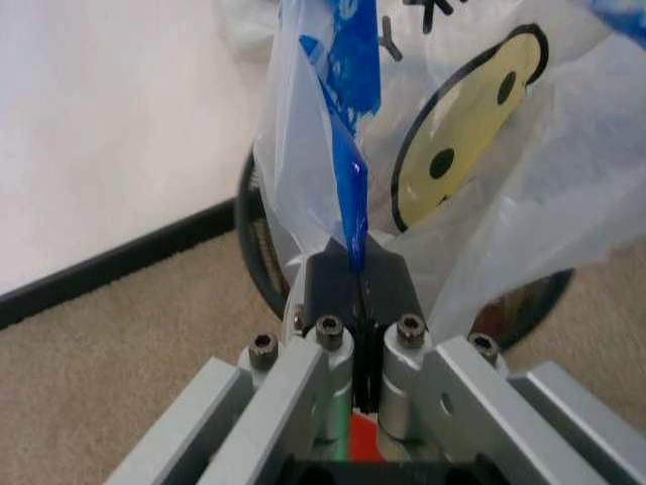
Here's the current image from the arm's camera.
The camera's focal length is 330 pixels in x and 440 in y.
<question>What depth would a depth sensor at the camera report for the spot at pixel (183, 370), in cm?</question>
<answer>47.6 cm</answer>
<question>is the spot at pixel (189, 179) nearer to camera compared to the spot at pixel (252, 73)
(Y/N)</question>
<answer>N</answer>
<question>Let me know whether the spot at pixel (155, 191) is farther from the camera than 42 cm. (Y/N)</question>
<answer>Y</answer>
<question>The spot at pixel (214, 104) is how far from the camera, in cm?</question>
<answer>50.3 cm</answer>
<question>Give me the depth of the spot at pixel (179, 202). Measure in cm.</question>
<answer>58.2 cm</answer>
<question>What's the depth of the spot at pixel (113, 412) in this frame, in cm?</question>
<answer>45.7 cm</answer>
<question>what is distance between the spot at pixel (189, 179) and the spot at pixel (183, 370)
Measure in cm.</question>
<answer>24.1 cm</answer>
